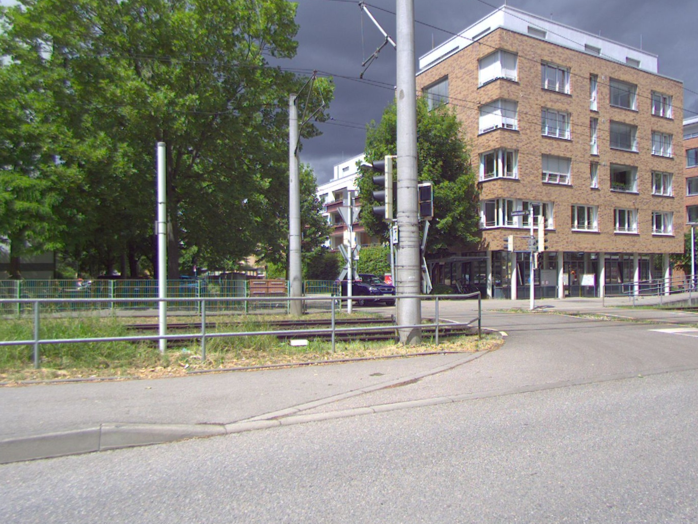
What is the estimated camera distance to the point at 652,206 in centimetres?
3617

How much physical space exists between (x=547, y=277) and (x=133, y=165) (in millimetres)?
25105

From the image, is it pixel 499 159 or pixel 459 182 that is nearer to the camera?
pixel 459 182

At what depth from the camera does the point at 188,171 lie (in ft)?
70.4

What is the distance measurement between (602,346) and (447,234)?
18.7m

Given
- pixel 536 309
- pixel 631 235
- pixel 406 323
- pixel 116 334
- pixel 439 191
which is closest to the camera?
pixel 116 334

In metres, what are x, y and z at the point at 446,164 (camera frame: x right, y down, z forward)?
(5.40, -5.16, 27.57)

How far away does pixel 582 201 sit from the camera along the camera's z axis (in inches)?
1280

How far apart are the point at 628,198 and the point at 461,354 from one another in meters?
32.1

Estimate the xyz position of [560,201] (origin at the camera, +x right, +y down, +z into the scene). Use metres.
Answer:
(13.25, -3.63, 31.06)

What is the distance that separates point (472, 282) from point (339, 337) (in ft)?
75.7

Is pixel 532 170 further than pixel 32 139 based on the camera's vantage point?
Yes

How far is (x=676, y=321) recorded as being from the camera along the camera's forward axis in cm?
1326

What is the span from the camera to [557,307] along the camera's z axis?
18288 mm

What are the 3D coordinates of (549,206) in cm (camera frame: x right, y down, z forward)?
(1246, -329, 3084)

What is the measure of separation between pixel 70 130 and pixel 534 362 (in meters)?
15.8

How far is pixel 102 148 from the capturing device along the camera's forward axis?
1557cm

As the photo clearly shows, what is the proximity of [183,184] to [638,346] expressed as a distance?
1570 centimetres

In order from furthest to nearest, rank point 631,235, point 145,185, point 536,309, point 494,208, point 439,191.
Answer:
point 631,235 → point 494,208 → point 439,191 → point 145,185 → point 536,309

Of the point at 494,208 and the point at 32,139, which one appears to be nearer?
the point at 32,139

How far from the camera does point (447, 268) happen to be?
34.2 m

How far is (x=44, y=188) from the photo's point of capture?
1681 centimetres

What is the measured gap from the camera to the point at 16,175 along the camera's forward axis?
628 inches
